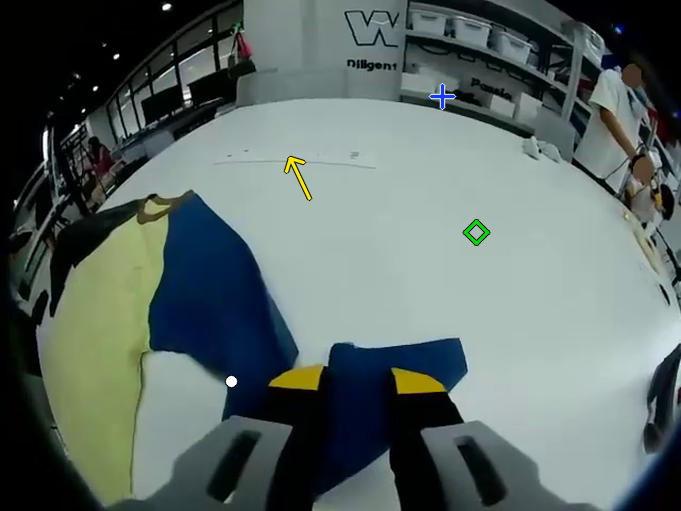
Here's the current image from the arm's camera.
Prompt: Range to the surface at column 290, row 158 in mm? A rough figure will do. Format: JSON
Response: {"answer_mm": 301}

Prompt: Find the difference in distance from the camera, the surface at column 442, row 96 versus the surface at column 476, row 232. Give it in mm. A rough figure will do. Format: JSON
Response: {"answer_mm": 1086}

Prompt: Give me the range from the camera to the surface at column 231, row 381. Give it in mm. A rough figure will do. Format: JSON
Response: {"answer_mm": 106}

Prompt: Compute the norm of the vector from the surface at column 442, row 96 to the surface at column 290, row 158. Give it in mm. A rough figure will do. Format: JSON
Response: {"answer_mm": 1730}

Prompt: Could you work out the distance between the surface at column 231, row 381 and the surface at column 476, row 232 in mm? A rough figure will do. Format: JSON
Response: {"answer_mm": 242}

